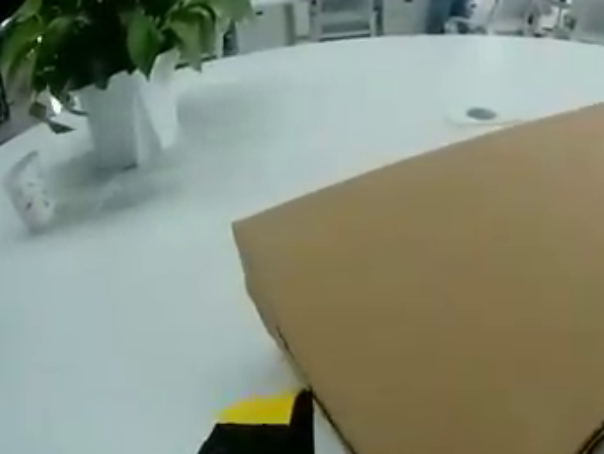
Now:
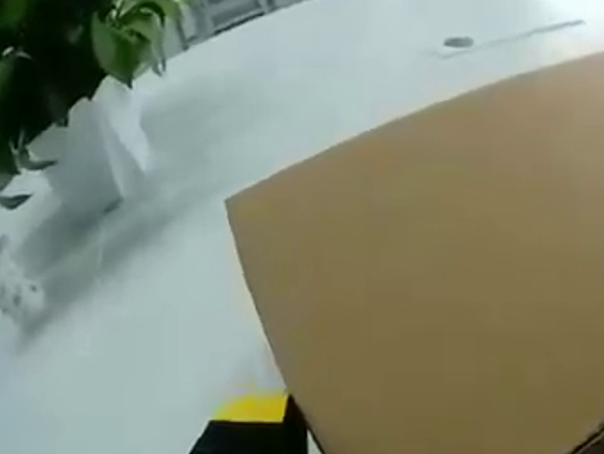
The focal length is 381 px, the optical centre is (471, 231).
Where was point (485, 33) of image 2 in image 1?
[517, 111]
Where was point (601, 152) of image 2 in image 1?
[405, 262]
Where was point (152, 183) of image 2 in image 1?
[170, 159]
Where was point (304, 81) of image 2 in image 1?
[324, 114]
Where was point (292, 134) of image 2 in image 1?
[280, 161]
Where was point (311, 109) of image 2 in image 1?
[310, 143]
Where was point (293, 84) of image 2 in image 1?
[315, 114]
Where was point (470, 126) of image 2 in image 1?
[312, 198]
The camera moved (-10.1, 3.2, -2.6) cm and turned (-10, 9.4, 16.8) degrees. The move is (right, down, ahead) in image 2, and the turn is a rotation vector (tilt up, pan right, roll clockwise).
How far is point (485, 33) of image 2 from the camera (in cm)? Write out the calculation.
In image 1: (517, 111)
Lens distortion: too large to triangulate
Estimated depth ≈ 49.9 cm
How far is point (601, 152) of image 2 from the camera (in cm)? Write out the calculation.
In image 1: (405, 262)
Lens distortion: too large to triangulate
Estimated depth ≈ 15.7 cm
